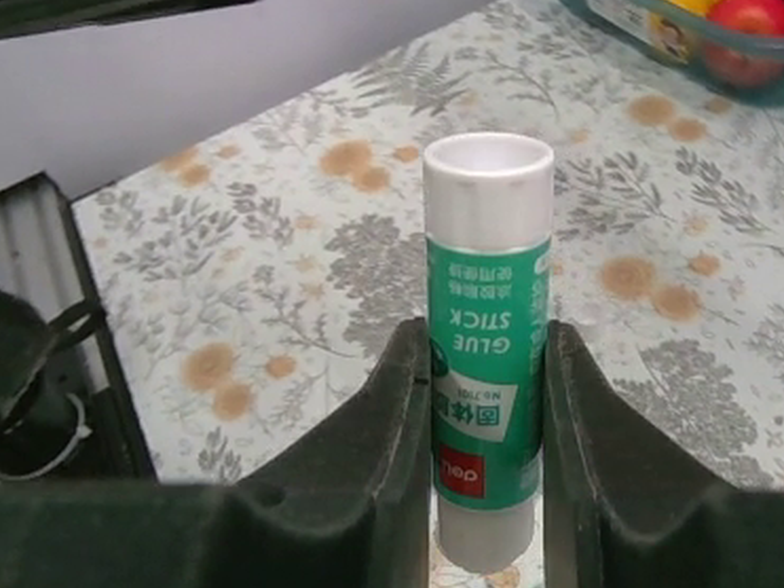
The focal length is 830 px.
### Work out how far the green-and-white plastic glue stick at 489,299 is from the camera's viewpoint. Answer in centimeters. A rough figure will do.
It's roughly 12 centimeters from the lens.

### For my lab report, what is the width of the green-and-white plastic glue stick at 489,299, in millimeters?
Looks like 17 millimeters.

